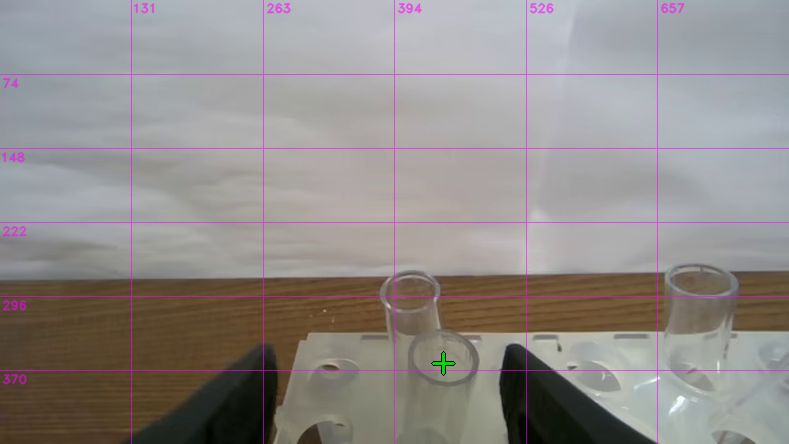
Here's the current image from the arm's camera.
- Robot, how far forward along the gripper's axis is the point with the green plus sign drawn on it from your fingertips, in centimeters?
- 3.8cm.
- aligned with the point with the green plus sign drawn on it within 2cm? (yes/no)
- No.
